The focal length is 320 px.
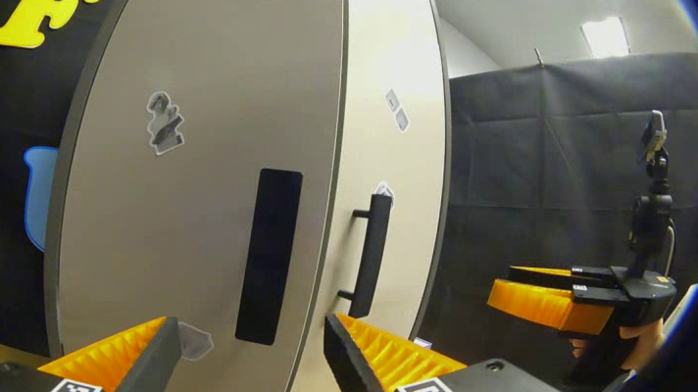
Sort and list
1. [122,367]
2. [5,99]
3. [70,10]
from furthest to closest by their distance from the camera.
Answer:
[70,10] > [5,99] > [122,367]

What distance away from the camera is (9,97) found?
388 mm

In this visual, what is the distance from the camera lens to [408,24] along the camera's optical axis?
50.3 cm

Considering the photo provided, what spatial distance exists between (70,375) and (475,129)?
1.464 m

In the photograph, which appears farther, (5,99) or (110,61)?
(5,99)

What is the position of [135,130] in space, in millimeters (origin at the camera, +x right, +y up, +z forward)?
(-200, 70, 241)

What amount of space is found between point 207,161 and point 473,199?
122.5 cm

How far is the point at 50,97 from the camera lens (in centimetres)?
47.8

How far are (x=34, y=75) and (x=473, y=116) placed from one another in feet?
5.301

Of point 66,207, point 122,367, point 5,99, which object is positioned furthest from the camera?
point 5,99

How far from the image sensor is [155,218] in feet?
0.793

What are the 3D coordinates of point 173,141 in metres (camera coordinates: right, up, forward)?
(-0.156, 0.055, 0.244)

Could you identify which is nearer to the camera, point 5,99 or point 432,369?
point 432,369

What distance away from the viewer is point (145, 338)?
103mm

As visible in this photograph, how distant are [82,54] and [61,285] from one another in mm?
729

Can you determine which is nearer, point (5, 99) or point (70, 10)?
point (5, 99)

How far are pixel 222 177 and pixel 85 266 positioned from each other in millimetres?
190

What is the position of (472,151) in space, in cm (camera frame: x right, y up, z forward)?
(55.7, 20.4, 131.1)

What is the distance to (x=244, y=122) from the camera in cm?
24.9

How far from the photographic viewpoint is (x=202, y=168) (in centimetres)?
24.6

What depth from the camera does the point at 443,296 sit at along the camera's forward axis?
1267 mm

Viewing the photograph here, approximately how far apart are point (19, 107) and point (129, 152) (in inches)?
25.32

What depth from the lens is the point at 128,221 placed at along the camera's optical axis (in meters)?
0.239
